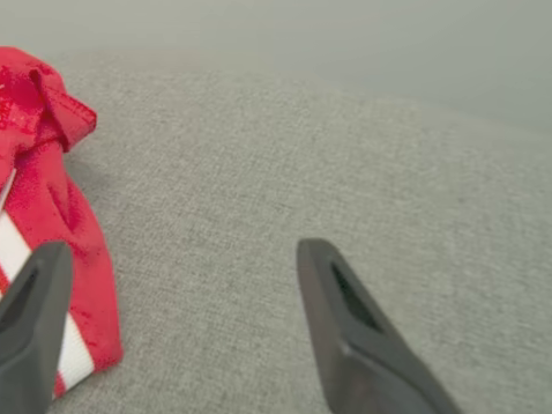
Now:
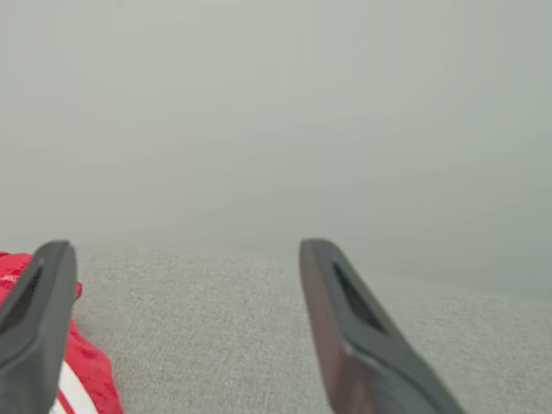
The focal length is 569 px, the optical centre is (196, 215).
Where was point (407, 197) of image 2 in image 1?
[510, 29]
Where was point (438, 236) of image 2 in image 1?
[538, 83]
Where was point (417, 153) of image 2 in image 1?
out of view
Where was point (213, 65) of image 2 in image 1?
out of view
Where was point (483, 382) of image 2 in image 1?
out of view
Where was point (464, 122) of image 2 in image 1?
out of view
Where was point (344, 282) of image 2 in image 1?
on the gripper
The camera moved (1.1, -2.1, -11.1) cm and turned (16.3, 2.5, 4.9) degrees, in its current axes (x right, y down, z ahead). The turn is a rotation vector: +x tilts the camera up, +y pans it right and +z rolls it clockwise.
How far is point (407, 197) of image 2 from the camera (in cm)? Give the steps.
In image 1: (510, 29)
Lens distortion: too large to triangulate
Depth ≈ 69.1 cm
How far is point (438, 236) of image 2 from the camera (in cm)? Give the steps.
In image 1: (538, 83)
Lens distortion: too large to triangulate
Depth ≈ 70.0 cm
